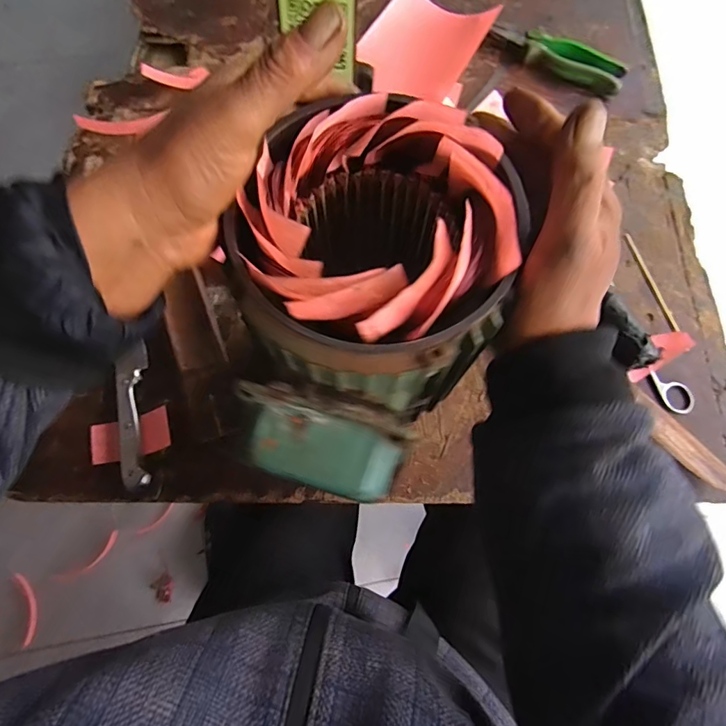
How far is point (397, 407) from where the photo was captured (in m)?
0.29

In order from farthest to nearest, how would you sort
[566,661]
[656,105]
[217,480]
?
[656,105], [217,480], [566,661]

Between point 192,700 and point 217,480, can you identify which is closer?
point 192,700

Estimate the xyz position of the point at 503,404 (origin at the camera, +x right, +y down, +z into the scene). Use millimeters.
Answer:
(89, 26, 293)

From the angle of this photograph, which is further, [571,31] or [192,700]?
[571,31]

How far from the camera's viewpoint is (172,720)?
0.20m

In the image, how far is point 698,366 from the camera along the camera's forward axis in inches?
19.04

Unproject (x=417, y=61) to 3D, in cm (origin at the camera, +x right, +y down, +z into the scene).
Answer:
(7.1, -39.4, 60.3)

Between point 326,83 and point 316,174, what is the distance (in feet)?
0.18

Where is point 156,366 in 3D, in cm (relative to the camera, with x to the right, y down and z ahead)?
(-20.8, 0.3, 46.7)

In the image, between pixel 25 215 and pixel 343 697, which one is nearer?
pixel 25 215

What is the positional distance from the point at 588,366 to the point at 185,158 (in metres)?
0.23

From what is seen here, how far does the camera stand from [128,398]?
1.461 ft

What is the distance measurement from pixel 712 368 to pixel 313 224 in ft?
1.45

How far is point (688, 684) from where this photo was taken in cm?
21.3

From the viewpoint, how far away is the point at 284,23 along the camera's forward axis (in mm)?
453

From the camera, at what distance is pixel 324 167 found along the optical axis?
28.6 centimetres

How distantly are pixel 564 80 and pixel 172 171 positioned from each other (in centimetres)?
56.9

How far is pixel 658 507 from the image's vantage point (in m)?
0.23

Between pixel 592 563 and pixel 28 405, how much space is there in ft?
0.96

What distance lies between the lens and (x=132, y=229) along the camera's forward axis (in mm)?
219

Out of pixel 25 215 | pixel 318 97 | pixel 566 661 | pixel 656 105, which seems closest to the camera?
pixel 25 215

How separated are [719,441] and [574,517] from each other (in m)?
0.33
